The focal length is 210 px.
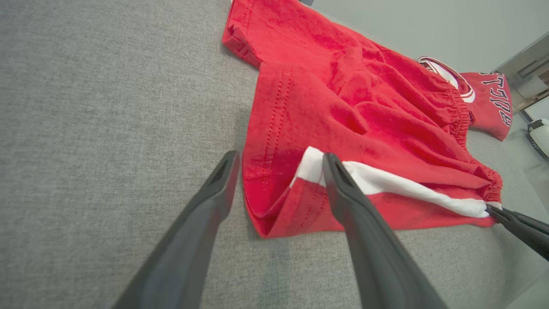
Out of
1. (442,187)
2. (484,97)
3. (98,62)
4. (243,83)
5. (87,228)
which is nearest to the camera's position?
(87,228)

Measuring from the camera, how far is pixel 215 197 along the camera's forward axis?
7.5cm

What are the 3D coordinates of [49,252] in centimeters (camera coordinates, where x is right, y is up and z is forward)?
(-9.0, -4.2, 7.7)

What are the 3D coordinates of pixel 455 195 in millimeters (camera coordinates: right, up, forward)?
(173, -47, 195)

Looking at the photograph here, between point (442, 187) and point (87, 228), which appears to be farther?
point (442, 187)

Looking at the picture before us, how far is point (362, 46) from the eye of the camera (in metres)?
0.24

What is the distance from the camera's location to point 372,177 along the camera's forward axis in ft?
0.43

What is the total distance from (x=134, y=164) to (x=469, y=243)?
293 mm

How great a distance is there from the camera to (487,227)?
0.732ft

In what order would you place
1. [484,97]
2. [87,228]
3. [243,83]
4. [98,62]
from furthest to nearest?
[484,97] → [243,83] → [98,62] → [87,228]

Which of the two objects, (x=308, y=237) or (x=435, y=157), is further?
(x=435, y=157)

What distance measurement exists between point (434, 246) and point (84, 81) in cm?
27.6

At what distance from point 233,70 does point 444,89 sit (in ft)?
0.87

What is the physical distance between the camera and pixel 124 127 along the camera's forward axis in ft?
0.36

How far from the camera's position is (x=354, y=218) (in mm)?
70

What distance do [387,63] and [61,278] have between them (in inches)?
13.08

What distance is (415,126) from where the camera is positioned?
0.670ft

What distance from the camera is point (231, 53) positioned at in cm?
17.0

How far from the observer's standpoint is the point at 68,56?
0.11m

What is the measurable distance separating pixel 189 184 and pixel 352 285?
0.380ft

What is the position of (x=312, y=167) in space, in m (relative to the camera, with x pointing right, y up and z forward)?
(0.020, -0.010, 0.111)

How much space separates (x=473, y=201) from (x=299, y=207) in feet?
0.67

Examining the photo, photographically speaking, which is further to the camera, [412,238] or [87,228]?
[412,238]
